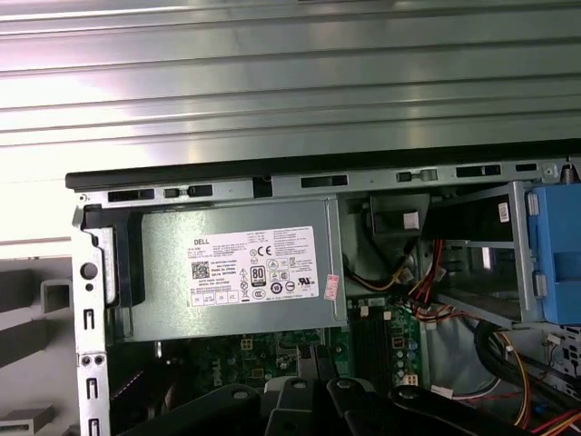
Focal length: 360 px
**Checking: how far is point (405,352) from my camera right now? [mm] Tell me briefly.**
350 mm, roughly.

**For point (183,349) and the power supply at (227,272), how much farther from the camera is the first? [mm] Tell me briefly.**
99 mm.

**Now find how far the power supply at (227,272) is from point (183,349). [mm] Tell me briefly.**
Looks like 140 mm.

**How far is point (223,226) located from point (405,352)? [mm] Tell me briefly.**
That's roughly 239 mm.

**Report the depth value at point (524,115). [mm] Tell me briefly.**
Somewhere near 387 mm.

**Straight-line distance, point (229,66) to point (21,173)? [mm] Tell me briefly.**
It comes to 247 mm.

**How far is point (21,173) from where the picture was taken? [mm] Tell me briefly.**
374 mm from the camera.

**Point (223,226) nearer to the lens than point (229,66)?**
Yes.

